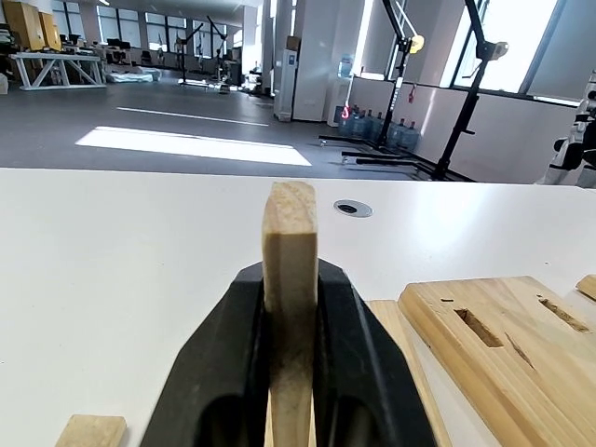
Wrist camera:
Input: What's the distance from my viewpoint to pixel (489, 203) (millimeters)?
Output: It's about 522 mm away.
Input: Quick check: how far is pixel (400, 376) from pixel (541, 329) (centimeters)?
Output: The distance is about 22.5 cm.
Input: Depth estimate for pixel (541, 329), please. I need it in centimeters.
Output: 20.8 cm from the camera.
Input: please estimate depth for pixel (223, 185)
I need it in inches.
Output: 17.3 in.
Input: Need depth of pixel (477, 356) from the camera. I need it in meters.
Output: The camera is 0.183 m from pixel (477, 356).
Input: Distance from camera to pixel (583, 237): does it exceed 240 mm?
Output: yes
